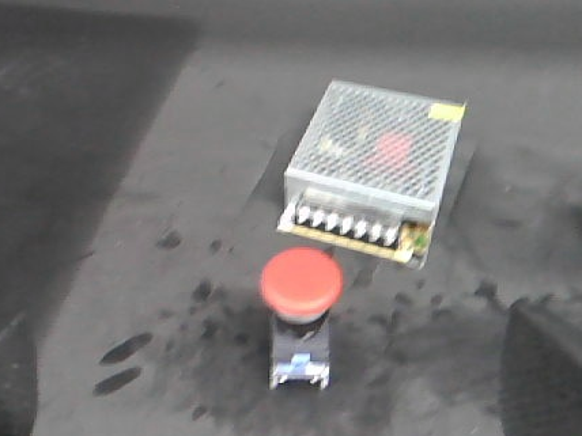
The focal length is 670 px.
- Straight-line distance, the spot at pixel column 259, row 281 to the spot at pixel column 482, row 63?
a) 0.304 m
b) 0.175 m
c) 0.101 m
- a)
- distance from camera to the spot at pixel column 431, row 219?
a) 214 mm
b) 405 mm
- b)
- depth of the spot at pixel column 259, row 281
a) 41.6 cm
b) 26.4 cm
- a)
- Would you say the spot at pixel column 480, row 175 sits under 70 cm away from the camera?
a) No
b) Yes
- b)
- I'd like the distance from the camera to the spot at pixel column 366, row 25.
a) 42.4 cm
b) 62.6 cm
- b)
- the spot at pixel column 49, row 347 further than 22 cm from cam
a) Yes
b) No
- a)
